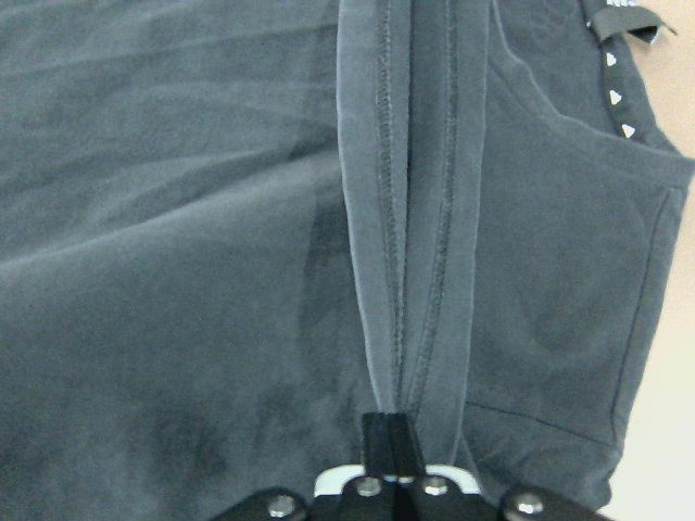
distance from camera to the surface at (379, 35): 21.8 cm
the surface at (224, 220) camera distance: 18.9 cm
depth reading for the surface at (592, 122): 26.2 cm
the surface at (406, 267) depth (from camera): 19.8 cm
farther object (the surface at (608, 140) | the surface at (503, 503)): the surface at (608, 140)
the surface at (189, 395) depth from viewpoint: 17.6 cm
